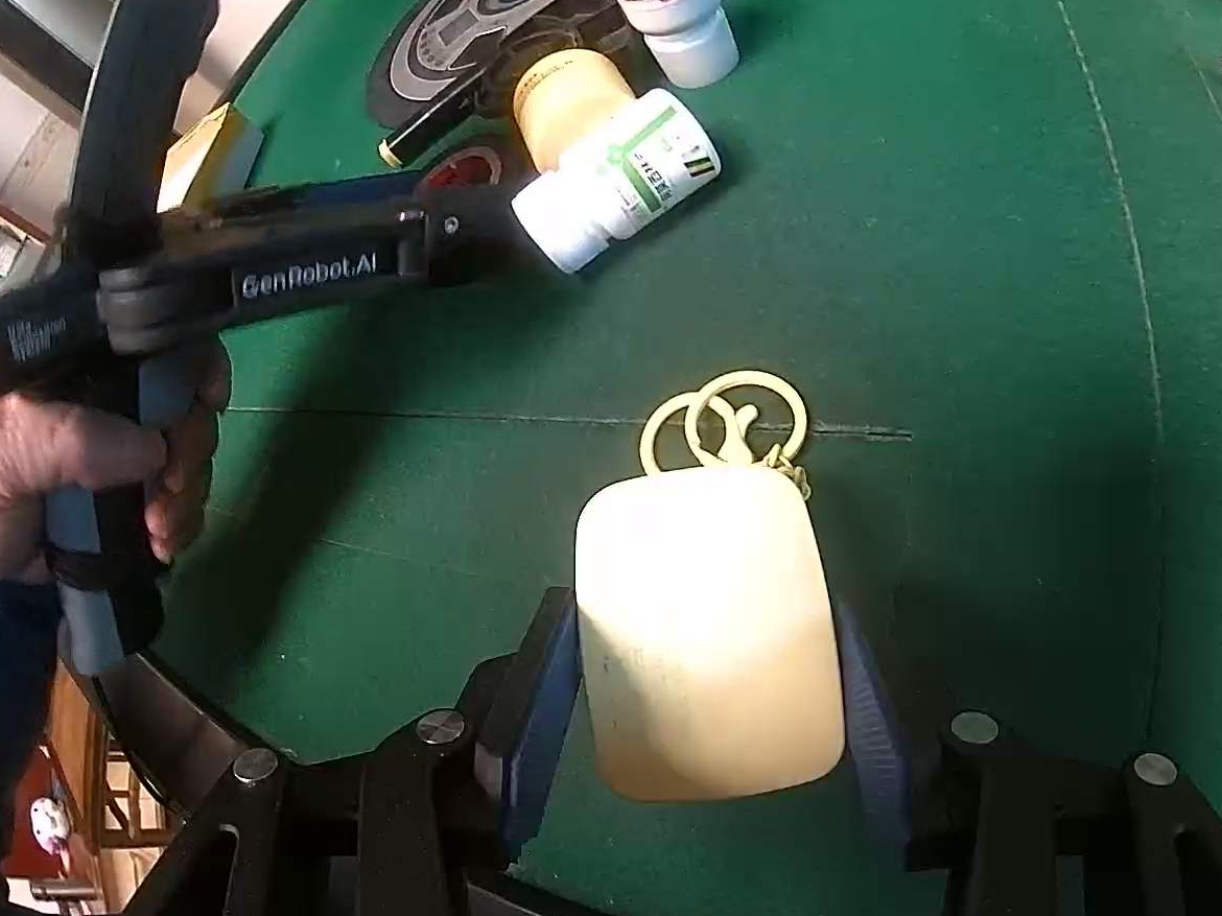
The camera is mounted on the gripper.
<question>is the cream keychain case thinner than 0.057 meters across
A: Yes
B: No</question>
<answer>A</answer>
<question>what depth is the cream keychain case at
A: 0.060 meters
B: 0.104 meters
C: 0.035 meters</question>
<answer>B</answer>
